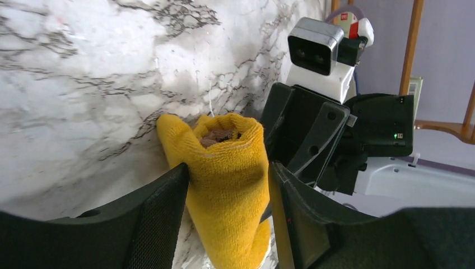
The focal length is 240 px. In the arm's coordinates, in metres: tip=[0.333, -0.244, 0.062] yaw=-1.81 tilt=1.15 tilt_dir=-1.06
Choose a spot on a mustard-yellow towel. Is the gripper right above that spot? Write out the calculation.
Mustard-yellow towel: at (228, 189)
Spot straight below the gripper: (227, 167)
Offset right in the image ≈ -0.004 m
Offset up in the image ≈ -0.012 m
Image right, in the arm's axes = (cos(yaw), sin(yaw)) = (cos(-1.81), sin(-1.81)) = (-0.237, -0.972)
Image up, in the arm's axes = (-sin(yaw), cos(yaw)) = (0.972, -0.237)
Move = offset right × image right + offset up × image up = -0.004 × (-0.237, -0.972) + (-0.012) × (0.972, -0.237) = (-0.011, 0.007) m
Target = tip + move = (0.333, -0.244) + (-0.011, 0.007) = (0.322, -0.237) m
Distance to move = √((-0.011)² + 0.007²) = 0.013 m
Lined up (within 0.02 m)? 0.013 < 0.02, so yes
